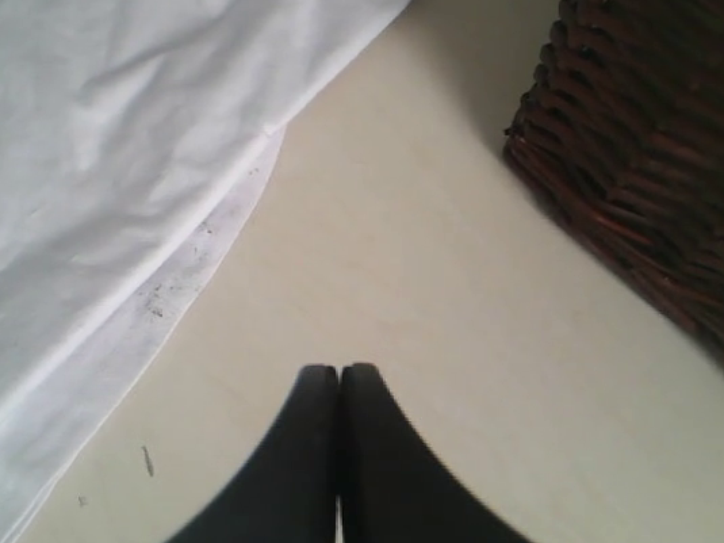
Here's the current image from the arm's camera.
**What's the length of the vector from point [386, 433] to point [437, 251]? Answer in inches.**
10.4 inches.

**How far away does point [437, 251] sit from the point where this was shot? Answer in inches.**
13.9 inches.

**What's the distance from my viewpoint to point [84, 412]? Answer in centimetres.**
31.5 centimetres.

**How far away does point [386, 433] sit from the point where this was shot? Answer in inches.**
3.6 inches.

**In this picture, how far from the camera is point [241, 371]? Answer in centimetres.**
32.5 centimetres.

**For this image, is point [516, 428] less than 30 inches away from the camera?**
Yes.

